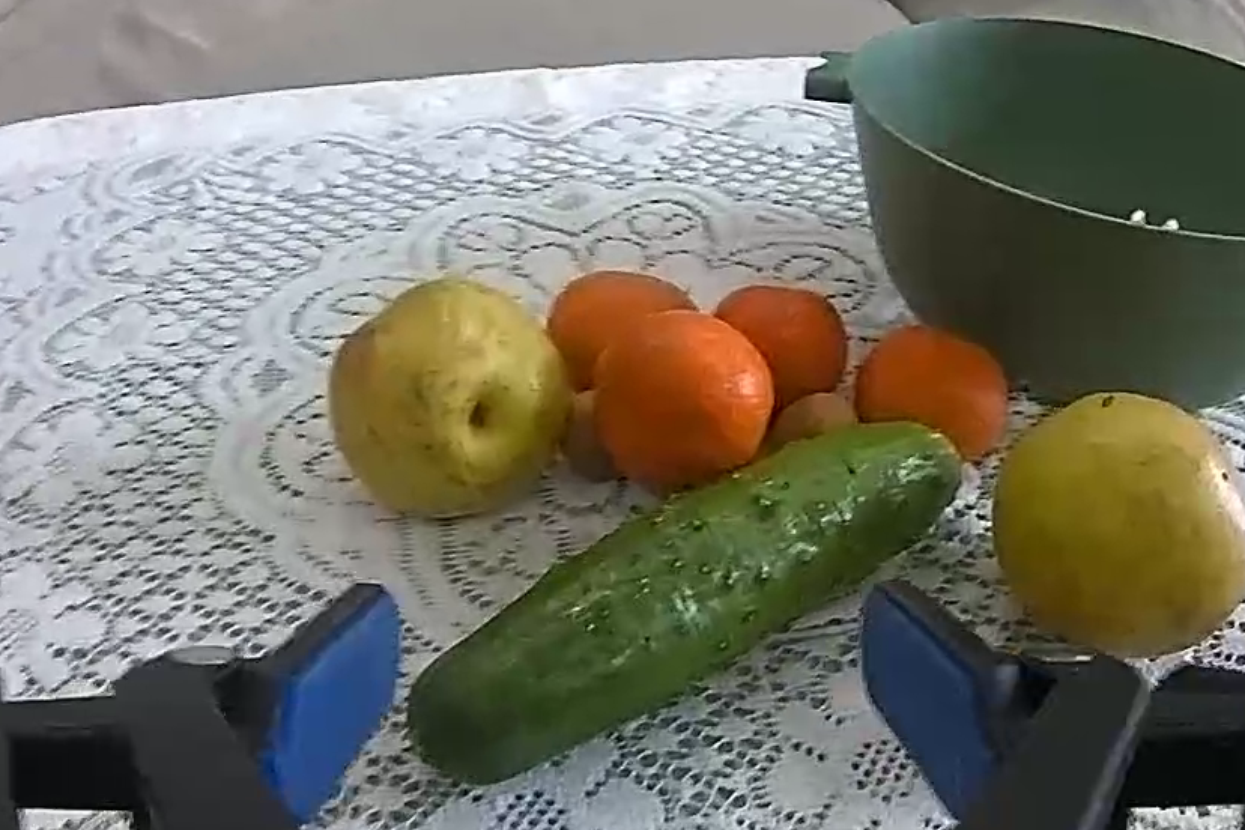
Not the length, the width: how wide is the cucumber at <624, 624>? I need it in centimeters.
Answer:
about 3.8 centimeters
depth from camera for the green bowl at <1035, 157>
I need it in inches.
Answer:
about 17.6 inches
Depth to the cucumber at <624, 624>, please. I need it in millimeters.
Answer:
about 232 millimeters
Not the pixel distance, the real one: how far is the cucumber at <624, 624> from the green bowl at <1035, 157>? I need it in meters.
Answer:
about 0.308 meters
